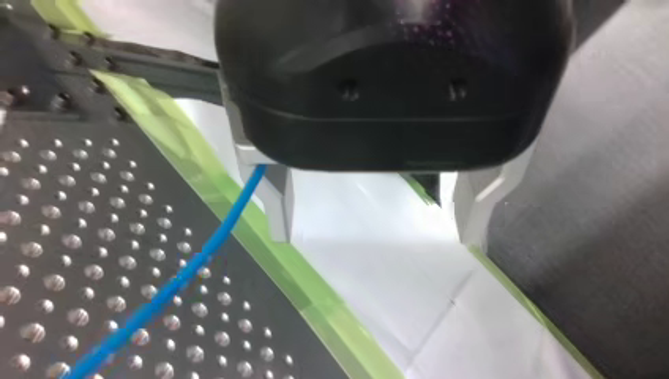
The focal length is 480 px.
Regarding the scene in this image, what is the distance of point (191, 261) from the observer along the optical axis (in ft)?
0.90

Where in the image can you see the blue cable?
(177, 280)

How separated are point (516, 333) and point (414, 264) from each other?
0.14 meters

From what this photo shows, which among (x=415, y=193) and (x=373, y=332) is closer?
(x=373, y=332)

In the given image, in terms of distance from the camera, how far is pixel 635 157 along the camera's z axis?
0.65m

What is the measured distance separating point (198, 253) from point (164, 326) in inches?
2.37

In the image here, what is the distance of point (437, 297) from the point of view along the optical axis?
47.1 centimetres

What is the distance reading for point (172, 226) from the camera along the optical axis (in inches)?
11.61

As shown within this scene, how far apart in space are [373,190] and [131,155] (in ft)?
1.00

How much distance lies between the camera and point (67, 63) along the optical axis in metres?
0.35

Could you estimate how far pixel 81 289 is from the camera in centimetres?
22.4

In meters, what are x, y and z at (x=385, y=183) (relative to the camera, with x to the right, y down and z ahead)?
(0.058, -0.026, 0.611)

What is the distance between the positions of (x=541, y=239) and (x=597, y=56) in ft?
0.89

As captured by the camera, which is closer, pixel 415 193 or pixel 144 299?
pixel 144 299

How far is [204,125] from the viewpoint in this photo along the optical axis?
1.323ft

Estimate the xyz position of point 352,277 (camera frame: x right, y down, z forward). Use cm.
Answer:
(1.0, 5.9, 39.3)

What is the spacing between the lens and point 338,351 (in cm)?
31.2
